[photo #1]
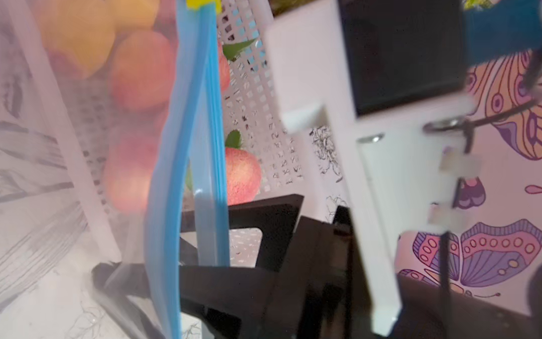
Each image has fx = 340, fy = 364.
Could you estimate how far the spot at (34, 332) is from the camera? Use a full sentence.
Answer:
In this image, the depth of the spot at (34, 332) is roughly 0.237m.
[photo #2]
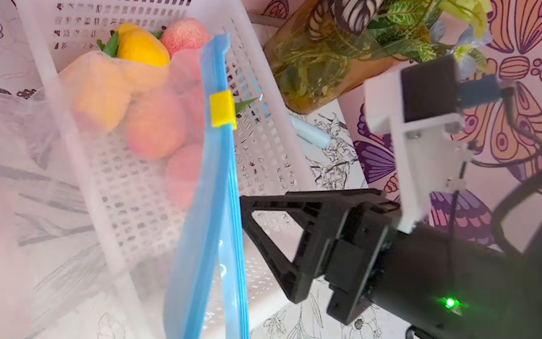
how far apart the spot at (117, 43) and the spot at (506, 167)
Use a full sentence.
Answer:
The direct distance between the spot at (117, 43) and the spot at (506, 167) works out to 0.596m.
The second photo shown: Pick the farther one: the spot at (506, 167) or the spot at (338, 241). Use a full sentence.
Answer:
Looking at the spot at (506, 167) and the spot at (338, 241), the one further back is the spot at (506, 167).
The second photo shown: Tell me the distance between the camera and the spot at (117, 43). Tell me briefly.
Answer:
From the lens, the spot at (117, 43) is about 0.337m away.
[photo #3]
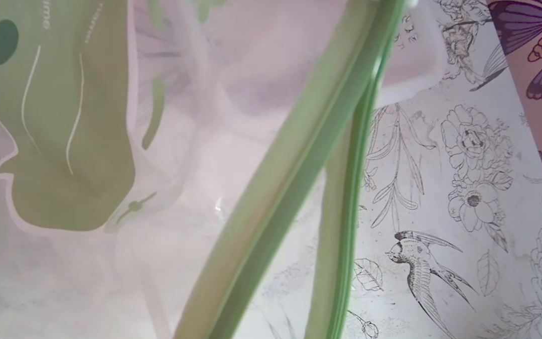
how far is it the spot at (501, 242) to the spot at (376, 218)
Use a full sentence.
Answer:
The distance of the spot at (501, 242) from the spot at (376, 218) is about 0.215m.
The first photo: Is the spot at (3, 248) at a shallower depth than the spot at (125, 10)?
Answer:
yes
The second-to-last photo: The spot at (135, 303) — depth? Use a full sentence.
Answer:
Along the camera's viewing axis, the spot at (135, 303) is 0.224m out.
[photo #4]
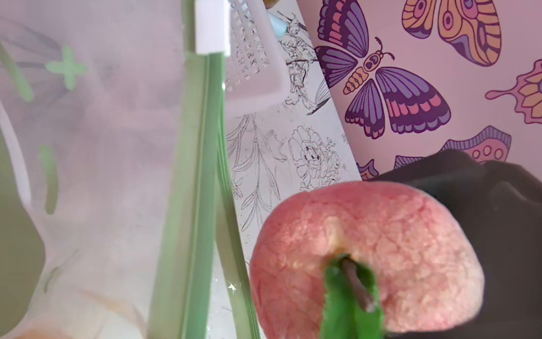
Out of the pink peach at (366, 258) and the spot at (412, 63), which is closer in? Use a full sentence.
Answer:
For the pink peach at (366, 258) versus the spot at (412, 63), closer to the camera is the pink peach at (366, 258).
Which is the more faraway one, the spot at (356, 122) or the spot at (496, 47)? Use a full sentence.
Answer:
Between the spot at (356, 122) and the spot at (496, 47), the one lying at greater depth is the spot at (356, 122).
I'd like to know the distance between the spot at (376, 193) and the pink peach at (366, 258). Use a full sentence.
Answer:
In the real scene, the spot at (376, 193) and the pink peach at (366, 258) are separated by 0.021m, point to point.
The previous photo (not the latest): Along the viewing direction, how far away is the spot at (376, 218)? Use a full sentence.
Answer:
The distance from the camera to the spot at (376, 218) is 0.455m.
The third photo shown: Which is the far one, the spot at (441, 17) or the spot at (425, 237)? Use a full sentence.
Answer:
Out of the spot at (441, 17) and the spot at (425, 237), the one further from the camera is the spot at (441, 17).
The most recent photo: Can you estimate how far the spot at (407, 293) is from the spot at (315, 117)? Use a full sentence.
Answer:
The 3D distance between the spot at (315, 117) and the spot at (407, 293) comes to 0.582m.
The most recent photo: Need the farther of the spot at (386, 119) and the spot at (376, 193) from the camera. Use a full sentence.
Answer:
Between the spot at (386, 119) and the spot at (376, 193), the more distant from the lens is the spot at (386, 119).
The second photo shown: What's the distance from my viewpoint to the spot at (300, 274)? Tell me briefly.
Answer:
Measured from the camera, the spot at (300, 274) is 0.214m away.
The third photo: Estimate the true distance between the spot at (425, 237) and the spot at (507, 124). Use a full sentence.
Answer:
Going straight from the spot at (425, 237) to the spot at (507, 124) covers 0.256m.
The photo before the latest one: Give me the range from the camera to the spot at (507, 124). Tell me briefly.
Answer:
The spot at (507, 124) sits 0.633m from the camera.
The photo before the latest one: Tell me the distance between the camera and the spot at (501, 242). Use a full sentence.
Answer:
The range from the camera to the spot at (501, 242) is 0.554m.
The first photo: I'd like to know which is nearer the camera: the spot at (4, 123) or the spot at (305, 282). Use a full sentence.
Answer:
Looking at the spot at (4, 123) and the spot at (305, 282), the camera sits closer to the spot at (305, 282).
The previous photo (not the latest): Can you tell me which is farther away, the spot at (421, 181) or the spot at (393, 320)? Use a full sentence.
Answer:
Checking the spot at (421, 181) against the spot at (393, 320), the farther from the camera turns out to be the spot at (421, 181).
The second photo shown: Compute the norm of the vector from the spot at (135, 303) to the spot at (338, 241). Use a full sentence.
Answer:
The real-world distance between the spot at (135, 303) and the spot at (338, 241) is approximately 0.145m.
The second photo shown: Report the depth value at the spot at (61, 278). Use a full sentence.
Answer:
The range from the camera to the spot at (61, 278) is 0.277m.
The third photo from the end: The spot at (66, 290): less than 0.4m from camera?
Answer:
yes
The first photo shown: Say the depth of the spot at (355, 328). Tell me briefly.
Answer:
The scene depth at the spot at (355, 328) is 0.098m.
